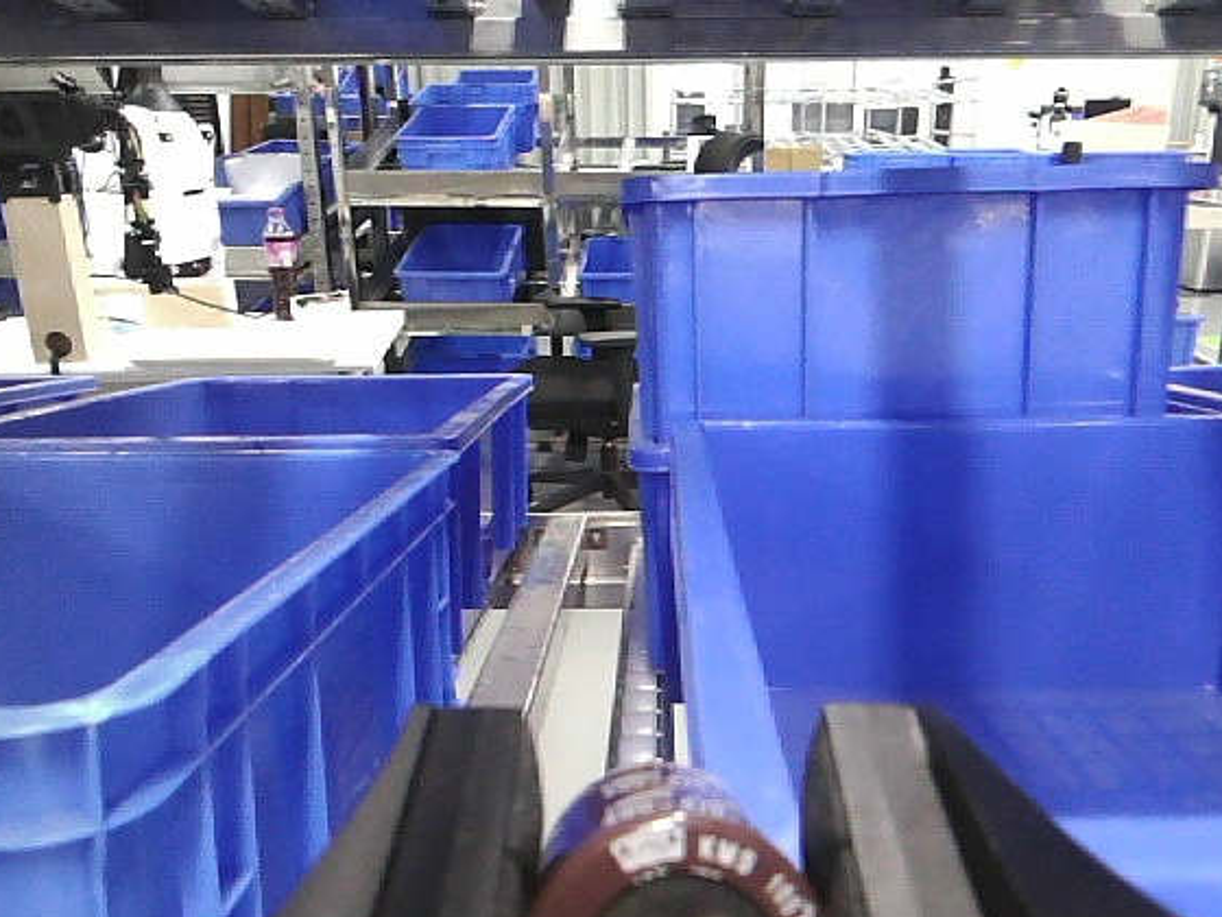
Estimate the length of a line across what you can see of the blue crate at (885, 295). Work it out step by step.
Real size ≈ 31.8 cm
Edges: (639, 309), (1175, 280)
Apparent size = √((1175 − 639)² + (309 − 280)²) = 537 px
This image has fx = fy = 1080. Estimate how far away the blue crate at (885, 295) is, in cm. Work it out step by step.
Depth = focal length × real size ÷ apparent size = 1080 × 31.8 ÷ 537 = 64.0 cm
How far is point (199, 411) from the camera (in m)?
1.034
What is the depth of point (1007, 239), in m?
0.635
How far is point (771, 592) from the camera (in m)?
0.627
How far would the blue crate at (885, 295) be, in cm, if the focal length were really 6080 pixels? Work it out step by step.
Depth = focal length × real size ÷ apparent size = 6080 × 31.8 ÷ 537 = 360.0 cm
